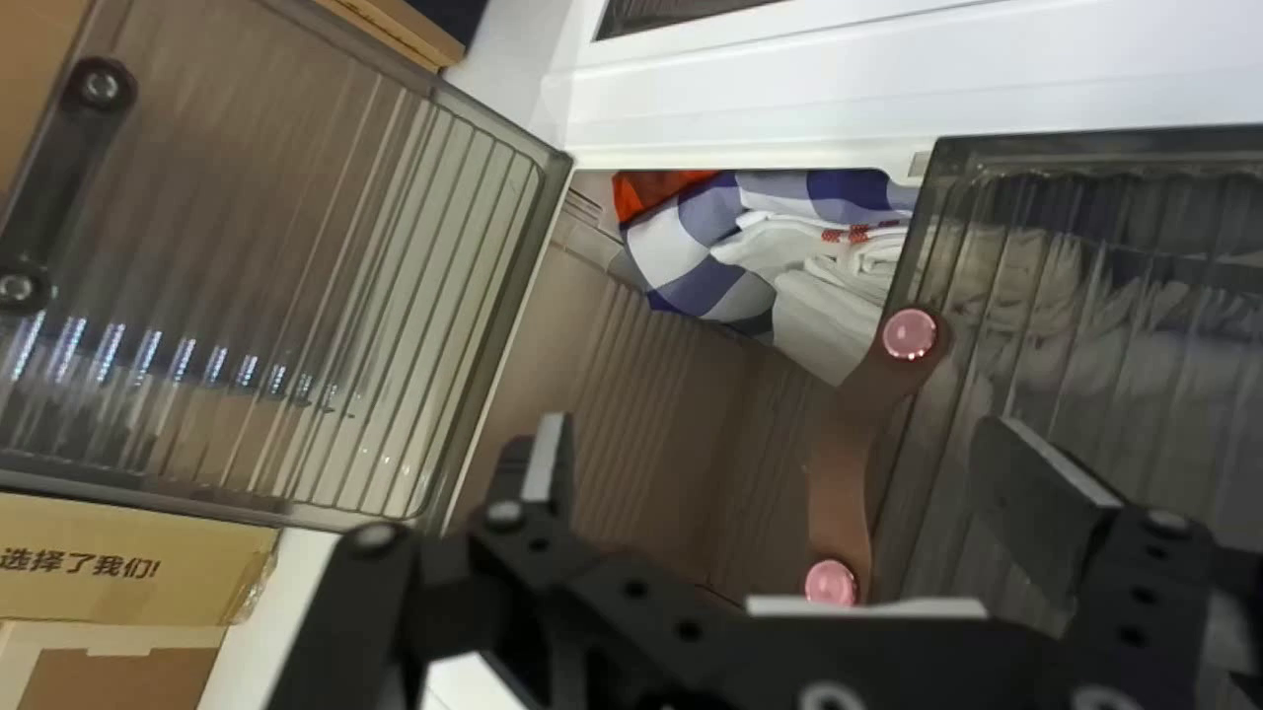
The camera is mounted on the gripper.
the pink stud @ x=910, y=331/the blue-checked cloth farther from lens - The blue-checked cloth.
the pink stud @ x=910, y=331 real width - 15 millimeters.
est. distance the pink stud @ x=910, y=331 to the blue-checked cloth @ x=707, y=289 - 222 millimeters.
